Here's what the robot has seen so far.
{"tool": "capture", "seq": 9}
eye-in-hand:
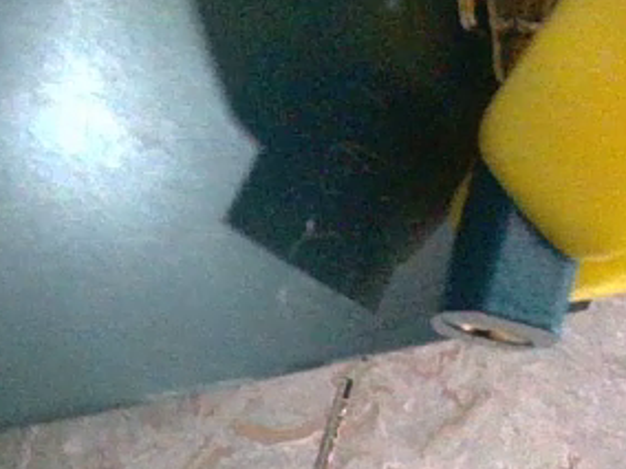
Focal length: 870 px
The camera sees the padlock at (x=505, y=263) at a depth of 8.3 centimetres.
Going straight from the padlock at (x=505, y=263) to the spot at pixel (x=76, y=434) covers 11.7 centimetres.
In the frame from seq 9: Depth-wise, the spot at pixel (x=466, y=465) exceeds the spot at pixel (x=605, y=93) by 17.1 centimetres.
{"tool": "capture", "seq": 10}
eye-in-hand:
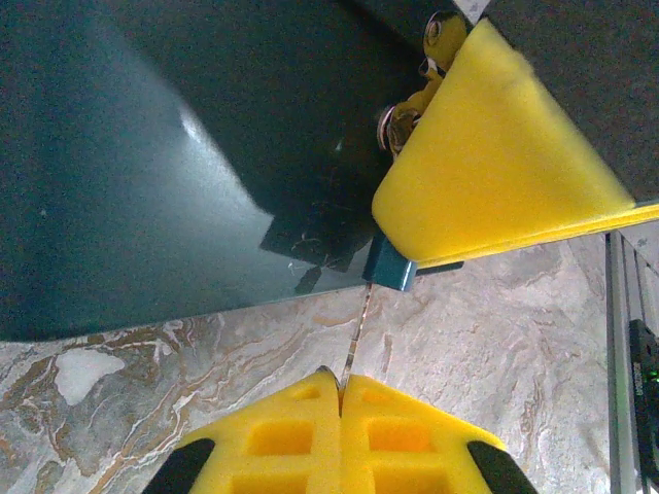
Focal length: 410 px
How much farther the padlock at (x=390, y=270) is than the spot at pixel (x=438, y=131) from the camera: 2.1 centimetres.
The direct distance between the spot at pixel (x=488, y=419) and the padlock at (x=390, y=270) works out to 20.9 centimetres.
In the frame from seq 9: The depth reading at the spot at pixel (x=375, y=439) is 22.9 centimetres.
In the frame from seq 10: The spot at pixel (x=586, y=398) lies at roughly 32.6 centimetres from the camera.
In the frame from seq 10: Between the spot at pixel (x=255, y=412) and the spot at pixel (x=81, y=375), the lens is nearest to the spot at pixel (x=255, y=412).
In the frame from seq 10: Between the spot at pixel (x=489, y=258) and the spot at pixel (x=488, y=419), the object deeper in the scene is the spot at pixel (x=489, y=258).
